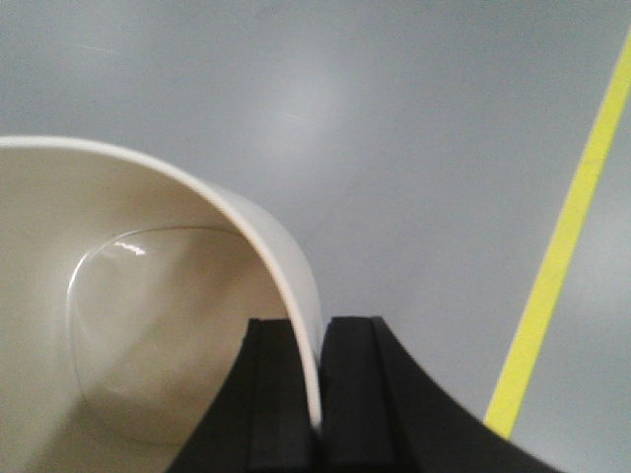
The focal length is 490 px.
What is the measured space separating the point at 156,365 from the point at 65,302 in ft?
0.131

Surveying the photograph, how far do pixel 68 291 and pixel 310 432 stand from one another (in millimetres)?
132

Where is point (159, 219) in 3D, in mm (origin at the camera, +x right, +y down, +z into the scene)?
(-55, 0, 172)

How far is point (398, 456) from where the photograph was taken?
74 mm

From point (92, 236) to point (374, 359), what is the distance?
0.120 meters

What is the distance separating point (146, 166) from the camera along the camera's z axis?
125 millimetres

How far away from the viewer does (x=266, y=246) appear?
10.5 centimetres

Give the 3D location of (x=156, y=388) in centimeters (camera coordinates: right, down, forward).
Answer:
(-5.9, 6.2, 18.1)

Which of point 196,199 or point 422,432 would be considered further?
point 196,199

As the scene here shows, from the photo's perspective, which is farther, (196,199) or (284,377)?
(196,199)

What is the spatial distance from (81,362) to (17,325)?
2.6 cm

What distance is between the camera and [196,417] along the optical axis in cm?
17.9

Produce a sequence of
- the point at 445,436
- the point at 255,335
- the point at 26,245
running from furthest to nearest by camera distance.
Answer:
1. the point at 26,245
2. the point at 255,335
3. the point at 445,436

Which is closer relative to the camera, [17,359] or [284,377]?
[284,377]

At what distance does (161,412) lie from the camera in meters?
0.179

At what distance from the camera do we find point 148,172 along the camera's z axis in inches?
5.33

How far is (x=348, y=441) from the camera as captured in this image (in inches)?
3.12

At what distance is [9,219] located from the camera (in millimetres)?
147

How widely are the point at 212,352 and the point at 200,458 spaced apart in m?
0.117

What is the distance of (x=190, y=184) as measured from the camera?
10.8 centimetres

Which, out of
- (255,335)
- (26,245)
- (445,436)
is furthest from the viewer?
(26,245)

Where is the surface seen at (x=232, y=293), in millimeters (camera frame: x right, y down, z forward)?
(-32, 28, 187)
